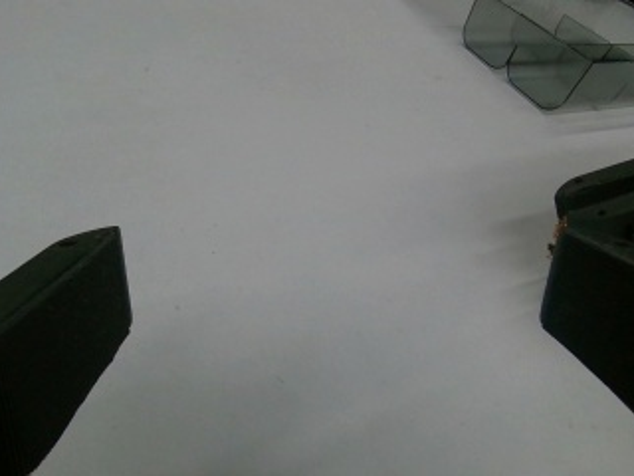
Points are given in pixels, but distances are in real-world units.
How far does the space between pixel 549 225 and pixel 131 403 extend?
22.0cm

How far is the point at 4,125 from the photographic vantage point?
0.650 feet

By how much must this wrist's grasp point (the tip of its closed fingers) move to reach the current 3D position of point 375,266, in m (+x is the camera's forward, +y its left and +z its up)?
(0.079, -0.018, -0.011)

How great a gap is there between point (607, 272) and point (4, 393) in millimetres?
97

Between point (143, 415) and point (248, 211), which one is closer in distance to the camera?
point (143, 415)

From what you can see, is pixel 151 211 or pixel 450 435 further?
pixel 151 211

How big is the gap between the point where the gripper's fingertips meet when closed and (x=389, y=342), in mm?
71

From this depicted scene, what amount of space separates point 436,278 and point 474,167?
3.78 inches

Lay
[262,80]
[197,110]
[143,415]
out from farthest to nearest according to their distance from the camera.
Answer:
1. [262,80]
2. [197,110]
3. [143,415]

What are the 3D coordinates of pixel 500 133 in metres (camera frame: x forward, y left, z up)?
(0.289, -0.122, 0.070)

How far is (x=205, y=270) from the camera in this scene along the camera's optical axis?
0.17m

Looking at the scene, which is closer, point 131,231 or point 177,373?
point 177,373

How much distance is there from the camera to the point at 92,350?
0.243 feet

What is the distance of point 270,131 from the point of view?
237mm

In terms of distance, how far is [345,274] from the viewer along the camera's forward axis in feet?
0.61

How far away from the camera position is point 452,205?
0.753 feet

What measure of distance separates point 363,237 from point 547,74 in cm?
21.8

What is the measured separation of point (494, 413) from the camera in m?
0.16

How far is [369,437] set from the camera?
14.3cm

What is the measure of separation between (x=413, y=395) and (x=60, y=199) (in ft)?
0.53

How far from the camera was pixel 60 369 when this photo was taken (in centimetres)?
6.6

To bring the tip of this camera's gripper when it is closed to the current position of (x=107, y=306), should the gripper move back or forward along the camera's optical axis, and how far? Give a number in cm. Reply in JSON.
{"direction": "back", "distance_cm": 3.3}

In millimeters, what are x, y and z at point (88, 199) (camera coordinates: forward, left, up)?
(181, 98, 17)

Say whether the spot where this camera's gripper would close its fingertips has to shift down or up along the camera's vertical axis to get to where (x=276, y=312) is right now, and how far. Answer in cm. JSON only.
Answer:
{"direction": "down", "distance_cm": 2.7}

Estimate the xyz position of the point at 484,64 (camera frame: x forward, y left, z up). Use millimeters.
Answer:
(357, -138, 143)

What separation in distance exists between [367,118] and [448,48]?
151mm

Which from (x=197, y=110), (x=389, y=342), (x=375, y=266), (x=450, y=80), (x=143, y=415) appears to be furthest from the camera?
(x=450, y=80)
